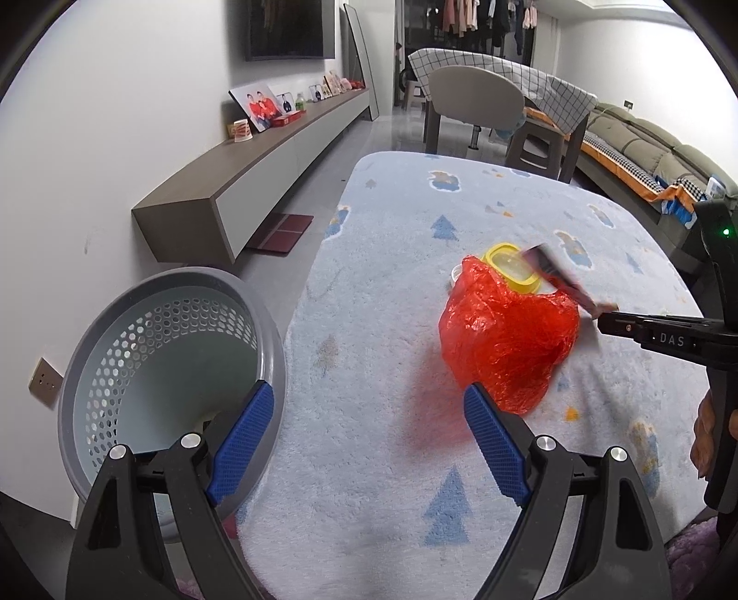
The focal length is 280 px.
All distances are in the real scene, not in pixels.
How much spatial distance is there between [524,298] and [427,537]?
0.537ft

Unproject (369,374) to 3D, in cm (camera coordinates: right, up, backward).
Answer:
(0.0, -4.8, -20.5)

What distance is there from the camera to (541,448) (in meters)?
0.065

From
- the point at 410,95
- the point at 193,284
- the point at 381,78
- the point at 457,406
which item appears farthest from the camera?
the point at 410,95

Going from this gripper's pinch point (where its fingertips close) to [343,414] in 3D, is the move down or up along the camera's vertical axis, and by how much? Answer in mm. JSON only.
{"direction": "down", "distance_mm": 37}

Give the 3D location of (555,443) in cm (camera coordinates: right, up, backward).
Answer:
(5.7, -4.1, -6.6)

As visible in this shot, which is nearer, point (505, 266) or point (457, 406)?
point (457, 406)

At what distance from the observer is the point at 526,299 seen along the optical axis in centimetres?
16.6

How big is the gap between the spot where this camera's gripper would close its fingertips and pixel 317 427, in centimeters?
7.3

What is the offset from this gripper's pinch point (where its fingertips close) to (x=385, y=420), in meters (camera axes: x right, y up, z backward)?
(0.011, -0.040, -0.051)

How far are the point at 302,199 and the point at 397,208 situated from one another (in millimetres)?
1046

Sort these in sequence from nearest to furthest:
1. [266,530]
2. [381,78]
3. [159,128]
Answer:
1. [266,530]
2. [159,128]
3. [381,78]

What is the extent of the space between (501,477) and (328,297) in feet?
0.685

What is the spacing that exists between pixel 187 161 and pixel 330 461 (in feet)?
3.362

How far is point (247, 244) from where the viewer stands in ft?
3.300

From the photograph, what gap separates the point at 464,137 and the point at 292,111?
6.266ft

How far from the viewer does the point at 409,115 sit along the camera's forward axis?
2.972m

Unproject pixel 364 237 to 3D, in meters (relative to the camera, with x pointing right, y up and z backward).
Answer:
(-0.006, 0.082, -0.315)

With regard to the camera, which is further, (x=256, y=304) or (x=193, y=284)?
(x=193, y=284)

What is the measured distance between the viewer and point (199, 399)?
35.4 cm

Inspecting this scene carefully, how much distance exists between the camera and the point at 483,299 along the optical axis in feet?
0.560

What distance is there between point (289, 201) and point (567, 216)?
118.3 centimetres

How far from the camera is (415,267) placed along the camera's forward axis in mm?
282

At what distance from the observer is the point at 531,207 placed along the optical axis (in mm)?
393

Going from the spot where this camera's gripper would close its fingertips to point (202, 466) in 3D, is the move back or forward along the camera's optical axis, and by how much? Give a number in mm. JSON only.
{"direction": "back", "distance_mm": 70}

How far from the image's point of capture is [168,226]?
0.589 meters

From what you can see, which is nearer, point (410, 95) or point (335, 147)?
point (335, 147)
